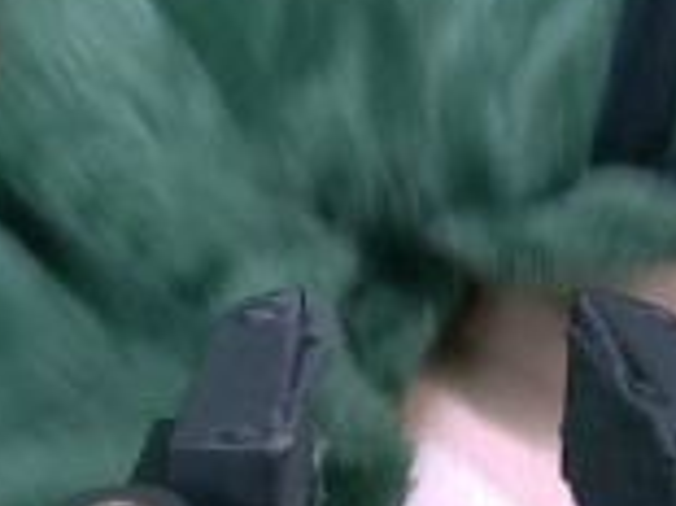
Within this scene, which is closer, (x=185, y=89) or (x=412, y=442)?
(x=412, y=442)

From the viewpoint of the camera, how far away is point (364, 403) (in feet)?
0.419

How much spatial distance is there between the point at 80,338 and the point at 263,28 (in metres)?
0.065

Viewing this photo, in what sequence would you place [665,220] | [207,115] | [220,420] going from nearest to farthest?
[220,420], [665,220], [207,115]

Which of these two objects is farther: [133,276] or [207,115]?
[207,115]

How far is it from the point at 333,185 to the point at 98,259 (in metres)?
0.039

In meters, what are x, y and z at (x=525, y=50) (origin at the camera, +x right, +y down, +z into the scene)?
(0.028, -0.030, 0.144)

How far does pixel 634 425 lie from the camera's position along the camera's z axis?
0.259 feet

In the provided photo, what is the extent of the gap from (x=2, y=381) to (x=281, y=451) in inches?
2.68

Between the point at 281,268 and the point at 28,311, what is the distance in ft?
0.116

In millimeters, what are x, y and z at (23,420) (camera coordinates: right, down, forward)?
(-40, 22, 121)

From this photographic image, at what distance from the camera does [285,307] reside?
0.302 feet

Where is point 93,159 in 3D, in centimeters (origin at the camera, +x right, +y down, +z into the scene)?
(-3.6, -1.4, 14.1)

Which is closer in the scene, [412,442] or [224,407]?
[224,407]

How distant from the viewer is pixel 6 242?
13.7 centimetres

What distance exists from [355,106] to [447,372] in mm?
46

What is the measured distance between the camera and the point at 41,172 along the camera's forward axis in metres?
0.141

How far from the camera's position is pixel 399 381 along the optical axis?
14.6 centimetres

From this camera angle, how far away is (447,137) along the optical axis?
14.6 centimetres

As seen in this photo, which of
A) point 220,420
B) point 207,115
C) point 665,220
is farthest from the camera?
point 207,115

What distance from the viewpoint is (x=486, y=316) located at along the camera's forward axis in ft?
0.510

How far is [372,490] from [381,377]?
0.026 meters

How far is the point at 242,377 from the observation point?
78 mm
